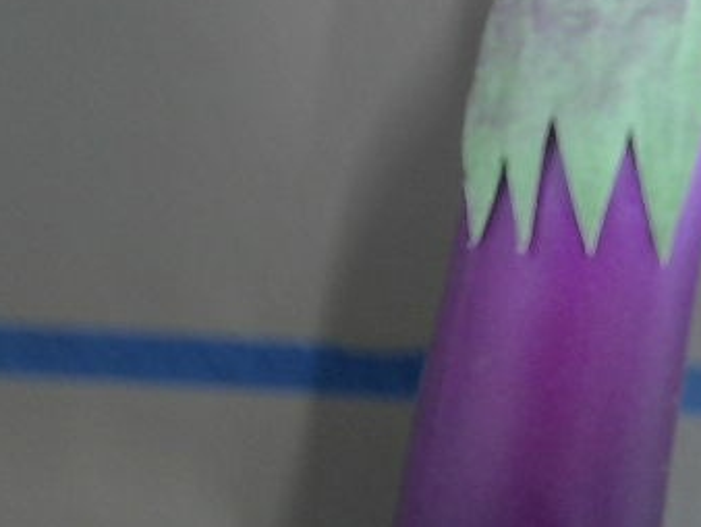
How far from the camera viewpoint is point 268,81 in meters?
0.183

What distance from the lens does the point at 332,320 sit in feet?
0.613

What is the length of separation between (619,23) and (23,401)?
0.131 meters

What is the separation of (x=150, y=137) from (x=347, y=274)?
46mm

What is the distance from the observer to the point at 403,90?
0.182m

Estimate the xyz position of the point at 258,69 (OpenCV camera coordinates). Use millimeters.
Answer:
(-18, -37, 183)

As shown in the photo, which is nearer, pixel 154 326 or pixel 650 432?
pixel 650 432

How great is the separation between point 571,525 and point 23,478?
11.1 cm

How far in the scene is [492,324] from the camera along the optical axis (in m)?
0.136

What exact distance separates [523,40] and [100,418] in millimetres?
109

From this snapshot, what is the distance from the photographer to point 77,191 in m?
0.187

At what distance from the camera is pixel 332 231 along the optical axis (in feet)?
0.609

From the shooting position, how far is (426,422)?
144mm

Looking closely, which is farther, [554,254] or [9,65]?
[9,65]

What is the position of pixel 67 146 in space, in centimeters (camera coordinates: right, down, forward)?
(-5.3, -2.2, 18.6)

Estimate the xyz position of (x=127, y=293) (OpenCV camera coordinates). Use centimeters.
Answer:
(-4.2, 0.6, 18.8)

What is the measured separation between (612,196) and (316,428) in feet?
0.274

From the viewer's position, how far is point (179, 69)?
184mm

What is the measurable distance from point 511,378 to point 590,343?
0.039 ft

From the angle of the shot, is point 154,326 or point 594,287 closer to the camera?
point 594,287

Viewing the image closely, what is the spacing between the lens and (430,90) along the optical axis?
0.598ft
